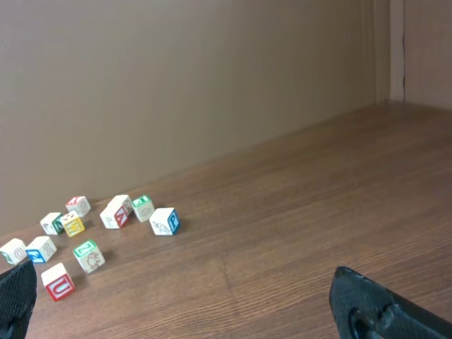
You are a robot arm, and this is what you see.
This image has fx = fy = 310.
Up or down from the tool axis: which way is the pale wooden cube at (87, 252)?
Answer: down
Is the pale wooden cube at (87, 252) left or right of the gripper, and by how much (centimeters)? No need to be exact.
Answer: left: 14 cm
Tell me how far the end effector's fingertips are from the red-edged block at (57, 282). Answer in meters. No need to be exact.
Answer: 0.36 m
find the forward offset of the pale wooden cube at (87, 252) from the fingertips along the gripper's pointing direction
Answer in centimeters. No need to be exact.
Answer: 27 cm
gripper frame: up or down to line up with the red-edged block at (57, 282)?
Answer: down
